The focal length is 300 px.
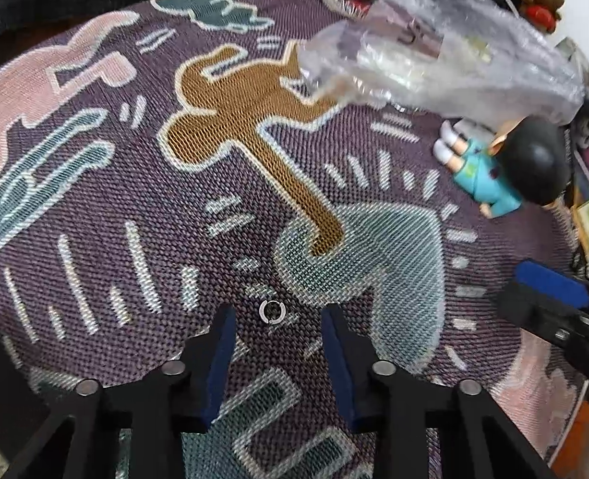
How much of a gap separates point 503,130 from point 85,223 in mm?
283

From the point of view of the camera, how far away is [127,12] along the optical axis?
0.196 meters

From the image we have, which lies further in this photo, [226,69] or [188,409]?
[226,69]

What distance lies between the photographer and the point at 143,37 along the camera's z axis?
0.204 metres

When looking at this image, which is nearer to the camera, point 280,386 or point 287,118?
point 280,386

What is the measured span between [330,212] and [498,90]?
0.495ft

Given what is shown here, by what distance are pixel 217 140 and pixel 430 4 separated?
258 mm

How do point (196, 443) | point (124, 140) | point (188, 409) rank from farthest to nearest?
point (124, 140)
point (196, 443)
point (188, 409)

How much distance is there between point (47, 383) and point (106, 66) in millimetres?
248

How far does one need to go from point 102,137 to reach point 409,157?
219 millimetres

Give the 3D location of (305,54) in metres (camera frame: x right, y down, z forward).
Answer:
(0.009, -0.125, 0.172)

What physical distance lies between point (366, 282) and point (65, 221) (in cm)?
18.0

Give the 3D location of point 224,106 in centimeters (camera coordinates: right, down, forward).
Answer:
(-4.8, -9.3, 18.7)

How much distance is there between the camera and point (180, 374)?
0.072 metres

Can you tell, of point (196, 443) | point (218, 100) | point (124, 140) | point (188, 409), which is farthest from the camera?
point (218, 100)

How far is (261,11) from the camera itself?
0.807 feet

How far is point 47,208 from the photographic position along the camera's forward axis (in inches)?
5.38

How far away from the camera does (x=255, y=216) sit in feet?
0.531

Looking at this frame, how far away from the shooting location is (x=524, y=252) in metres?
0.192

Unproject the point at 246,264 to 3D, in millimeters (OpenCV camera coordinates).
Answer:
(-25, 13, 151)

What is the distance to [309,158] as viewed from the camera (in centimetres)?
18.2

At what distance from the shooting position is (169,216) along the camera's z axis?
152mm

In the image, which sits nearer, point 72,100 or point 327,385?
point 327,385
